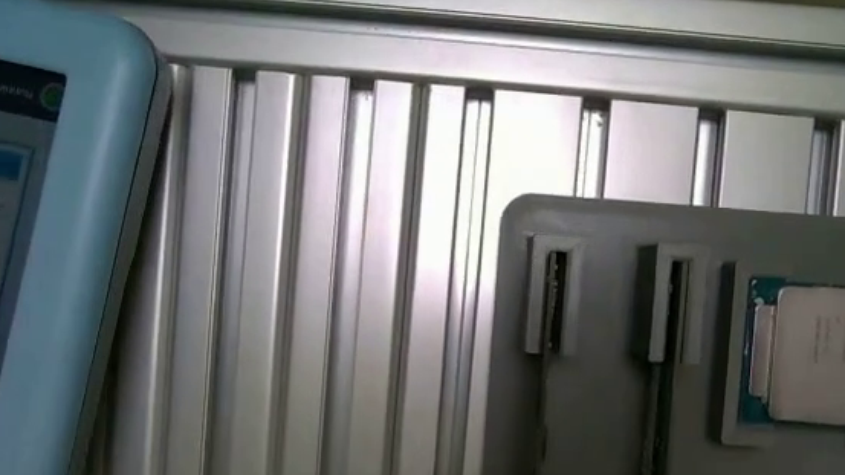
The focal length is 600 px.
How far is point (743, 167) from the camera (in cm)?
20.1
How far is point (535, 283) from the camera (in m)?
0.17
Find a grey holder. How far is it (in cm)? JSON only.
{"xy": [607, 245], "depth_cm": 19.4}
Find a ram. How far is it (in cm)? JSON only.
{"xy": [543, 440], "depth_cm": 19.0}
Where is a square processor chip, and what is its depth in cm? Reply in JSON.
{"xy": [830, 355], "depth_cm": 18.2}
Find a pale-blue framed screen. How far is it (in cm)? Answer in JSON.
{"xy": [58, 306], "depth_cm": 16.8}
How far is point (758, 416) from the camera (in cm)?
18.6
